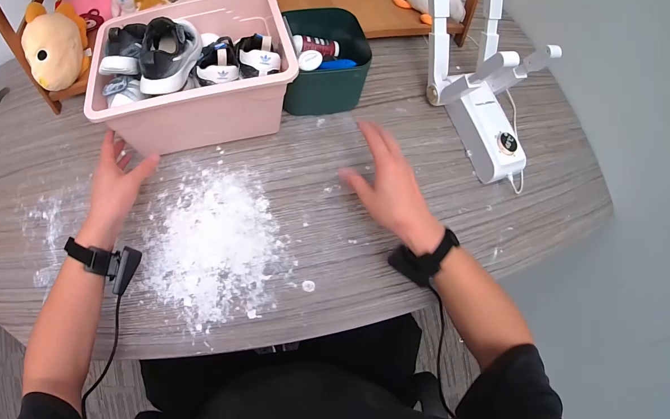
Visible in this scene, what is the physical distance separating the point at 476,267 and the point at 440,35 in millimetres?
430

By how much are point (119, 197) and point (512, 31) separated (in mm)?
1119

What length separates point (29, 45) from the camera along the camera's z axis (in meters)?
0.394

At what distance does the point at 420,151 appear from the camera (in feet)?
2.119

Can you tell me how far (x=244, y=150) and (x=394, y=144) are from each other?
0.893 ft

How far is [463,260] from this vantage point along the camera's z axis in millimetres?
435

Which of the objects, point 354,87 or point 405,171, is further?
point 354,87

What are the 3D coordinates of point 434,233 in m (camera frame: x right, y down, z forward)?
(0.132, 0.034, 0.444)

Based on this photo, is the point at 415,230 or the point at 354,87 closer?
the point at 415,230

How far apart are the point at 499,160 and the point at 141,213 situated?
0.651 meters

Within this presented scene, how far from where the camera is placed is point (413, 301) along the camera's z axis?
1.831 feet

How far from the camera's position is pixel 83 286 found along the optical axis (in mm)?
345

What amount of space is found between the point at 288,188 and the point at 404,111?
0.289 m

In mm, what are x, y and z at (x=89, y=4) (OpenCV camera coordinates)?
(-529, -459, 525)

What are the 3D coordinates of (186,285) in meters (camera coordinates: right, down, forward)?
(-0.230, 0.125, 0.504)

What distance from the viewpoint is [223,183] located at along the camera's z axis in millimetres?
570

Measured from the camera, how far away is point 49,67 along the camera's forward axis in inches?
17.14

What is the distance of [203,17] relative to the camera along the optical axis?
1.712 feet

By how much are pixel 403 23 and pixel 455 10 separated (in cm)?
13.8

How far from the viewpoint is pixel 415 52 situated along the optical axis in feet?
2.374
